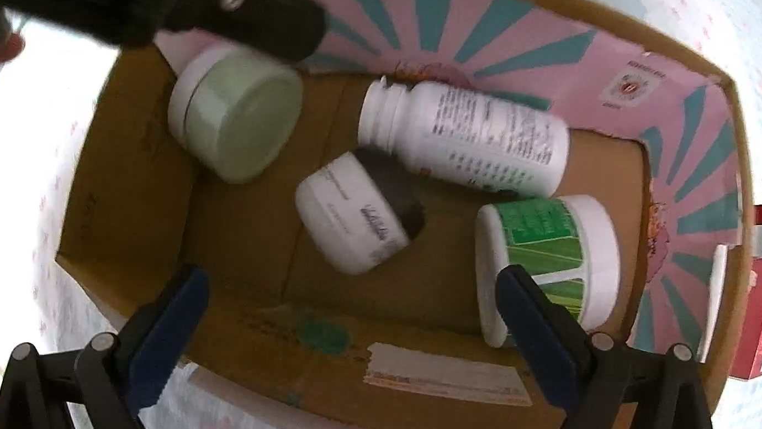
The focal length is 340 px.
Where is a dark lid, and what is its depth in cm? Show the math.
Location: (384, 169)
Edge pixels: (371, 147), (422, 226)
Apparent size = √((422 - 371)² + (226 - 147)²) = 94 px
Actual size ≈ 4.5 cm
Distance from the camera = focal length · actual size / apparent size = 340 · 4.5 / 94 = 16.3 cm
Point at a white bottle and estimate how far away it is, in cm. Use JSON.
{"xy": [451, 134], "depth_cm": 14.9}
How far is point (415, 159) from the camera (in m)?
0.161
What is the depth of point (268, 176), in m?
0.204
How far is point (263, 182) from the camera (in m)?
0.204
